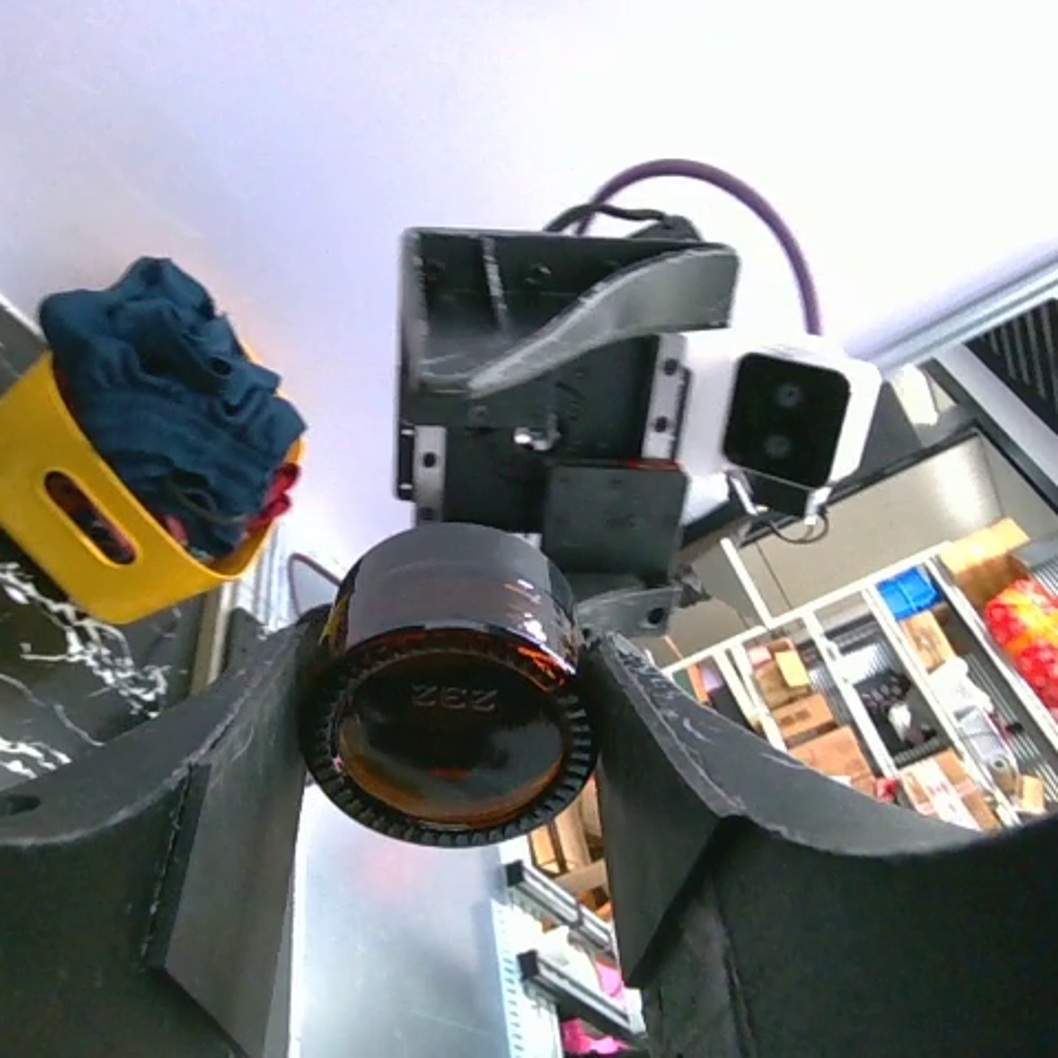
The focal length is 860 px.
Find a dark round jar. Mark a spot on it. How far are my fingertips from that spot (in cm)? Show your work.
Where the fingertips would meet: at (446, 648), depth ≈ 14.9 cm
Dark round jar: at (446, 726), depth ≈ 12.7 cm
Ahead = object depth − fingertip depth = 12.7 − 14.9 = -2.2 cm
Right of the fingertips ≈ 0.0 cm
Down from the fingertips ≈ 0.9 cm
Total distance = √(ahead² + right² + down²) = √((-2.2)² + 0.0² + 0.9²) = 2.4 cm
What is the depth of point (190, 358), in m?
0.577
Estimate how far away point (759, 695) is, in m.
4.047
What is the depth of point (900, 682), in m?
3.884
